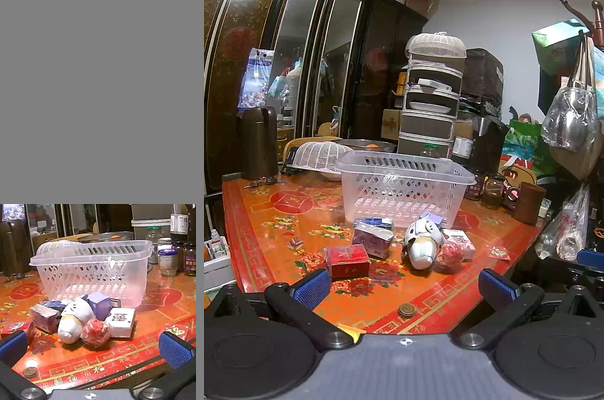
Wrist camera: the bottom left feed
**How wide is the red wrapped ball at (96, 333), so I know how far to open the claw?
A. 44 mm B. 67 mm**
A. 44 mm

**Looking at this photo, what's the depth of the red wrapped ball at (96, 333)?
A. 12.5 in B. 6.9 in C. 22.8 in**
A. 12.5 in

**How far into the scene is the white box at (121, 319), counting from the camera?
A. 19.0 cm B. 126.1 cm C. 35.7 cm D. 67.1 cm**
C. 35.7 cm

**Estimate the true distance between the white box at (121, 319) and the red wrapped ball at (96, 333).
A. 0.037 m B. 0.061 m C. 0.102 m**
B. 0.061 m

